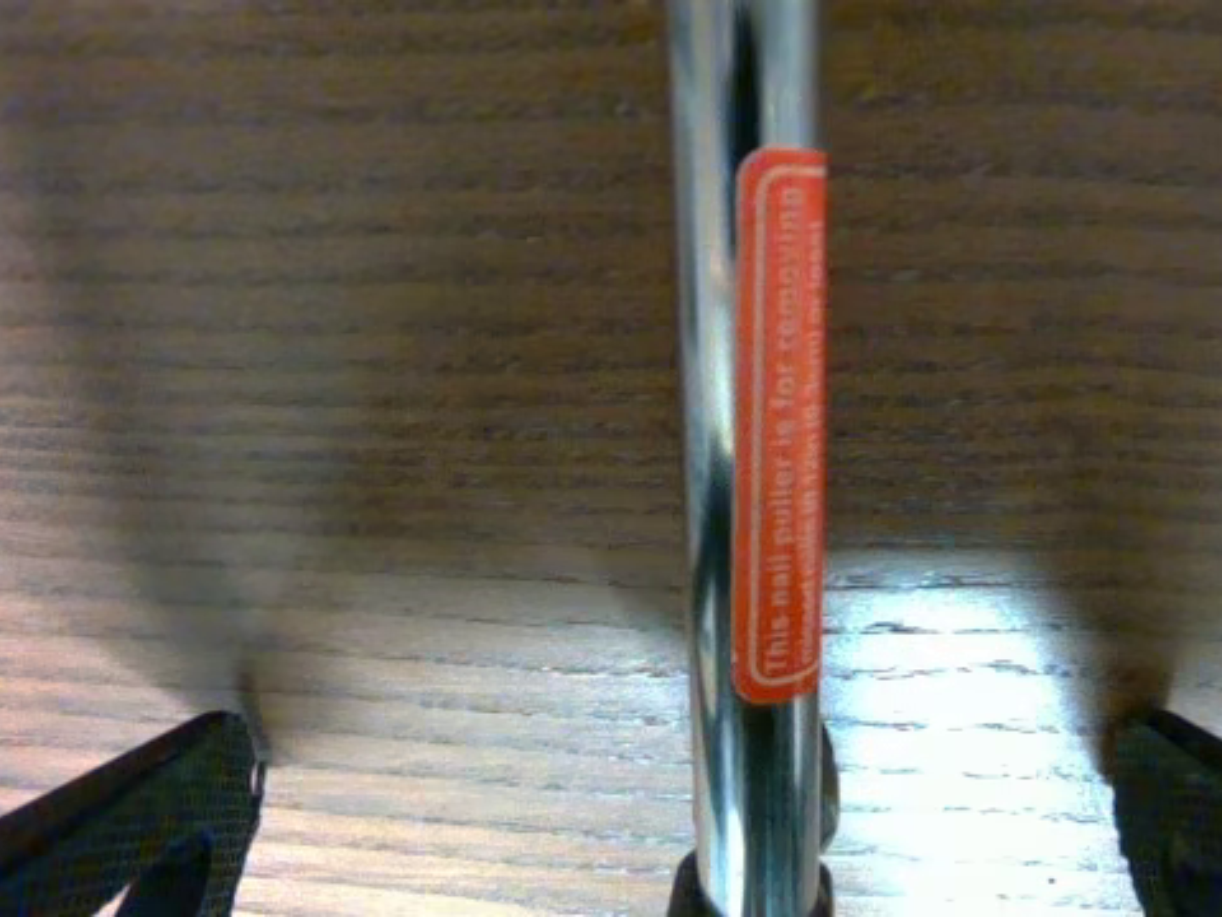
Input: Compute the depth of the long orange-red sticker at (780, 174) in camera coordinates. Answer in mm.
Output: 50 mm
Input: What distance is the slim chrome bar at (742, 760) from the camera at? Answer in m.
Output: 0.061 m
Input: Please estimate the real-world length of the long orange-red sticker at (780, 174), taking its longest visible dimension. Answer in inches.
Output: 1.5 in
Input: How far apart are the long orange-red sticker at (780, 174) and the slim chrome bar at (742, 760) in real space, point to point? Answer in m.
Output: 0.041 m
